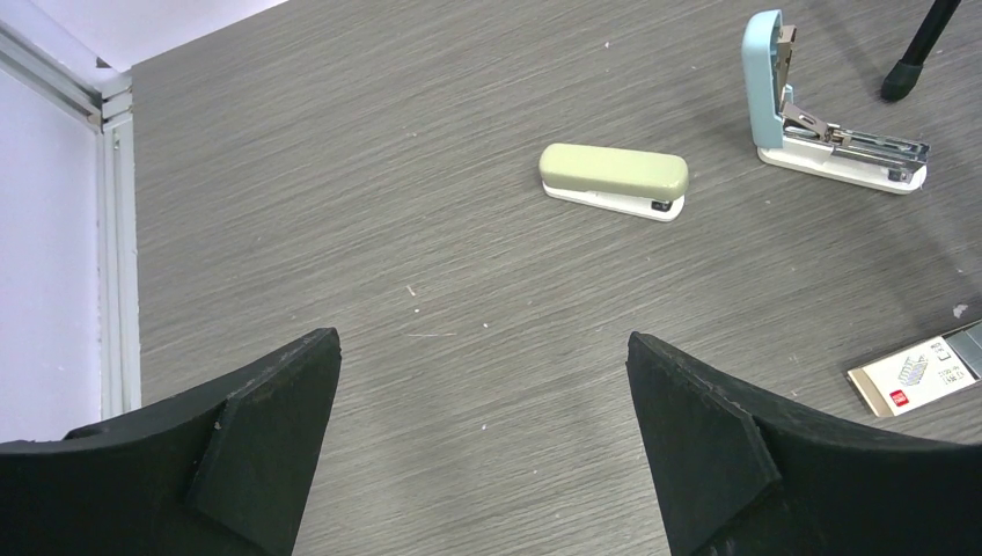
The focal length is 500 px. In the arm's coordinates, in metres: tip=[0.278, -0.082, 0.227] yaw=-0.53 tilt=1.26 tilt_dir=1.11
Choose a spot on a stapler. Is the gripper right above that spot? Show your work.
Stapler: at (803, 144)
Spot straight below the gripper: (544, 419)
Gap right in the image ~ 0.189 m
Gap up in the image ~ 0.176 m
Image right, in the arm's axes = (cos(yaw), sin(yaw)) = (cos(-0.53), sin(-0.53)) = (0.863, -0.506)
Image up, in the arm's axes = (-sin(yaw), cos(yaw)) = (0.506, 0.863)
Move = gap right * image right + gap up * image up = 0.189 * (0.863, -0.506) + 0.176 * (0.506, 0.863) = (0.252, 0.056) m
New position = tip + move = (0.278, -0.082) + (0.252, 0.056) = (0.530, -0.026) m
Length of the move = sqrt(0.252**2 + 0.056**2) = 0.258 m
Lined up (within 0.02 m)? 0.258 >= 0.02, so no
